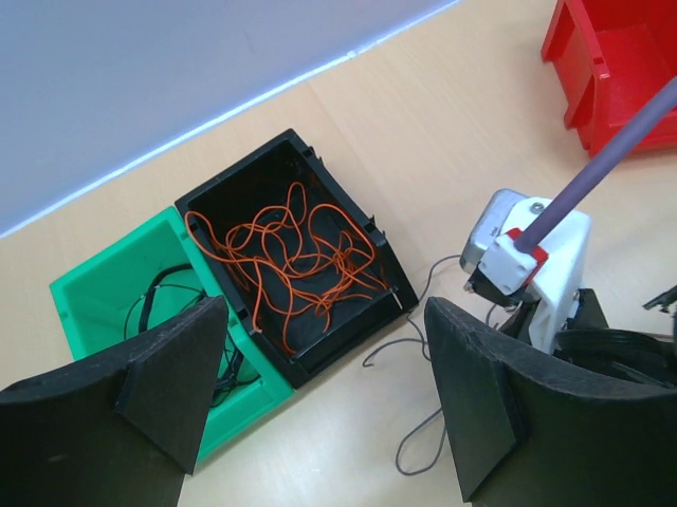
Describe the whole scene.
Two dark gripper fingers reach over a light wooden surface where a green bin and a black bin sit side by side, with dark cables in the green one and a tangled orange cord in the black one. A red bin is at the top right, and a grey cord lies loose on the table. On the right is a white device with a purple rod, and a plain bluish-grey surface fills the top left.
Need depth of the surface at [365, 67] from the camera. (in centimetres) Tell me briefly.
Roughly 47.4cm from the viewpoint.
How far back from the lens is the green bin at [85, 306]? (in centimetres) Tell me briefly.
Estimated at 34.4cm.
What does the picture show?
A robot gripper's view of a light wooden table with plastic bins holding cords, a loose grey cord and a white device with a purple rod.
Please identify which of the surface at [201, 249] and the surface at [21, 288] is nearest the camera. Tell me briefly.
The surface at [201, 249] sits closer.
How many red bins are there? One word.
One
